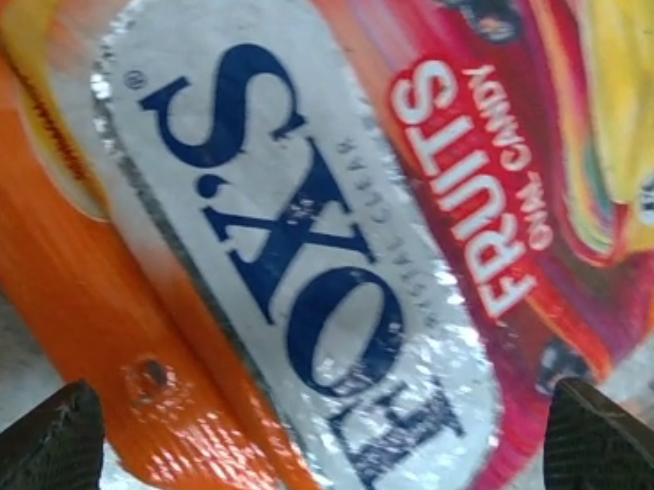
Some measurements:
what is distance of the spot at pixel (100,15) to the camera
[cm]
Somewhere near 8.8 centimeters.
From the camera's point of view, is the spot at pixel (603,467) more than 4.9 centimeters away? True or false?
true
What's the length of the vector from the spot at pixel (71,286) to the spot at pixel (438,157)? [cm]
About 5.7 centimeters, straight-line.
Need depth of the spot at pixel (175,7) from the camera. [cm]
Somewhere near 9.0 centimeters.
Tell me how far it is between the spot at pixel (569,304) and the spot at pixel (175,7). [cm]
8.8 centimeters
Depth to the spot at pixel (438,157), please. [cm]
10.8 centimeters, roughly.
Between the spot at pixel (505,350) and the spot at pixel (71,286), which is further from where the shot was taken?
Probably the spot at pixel (505,350).
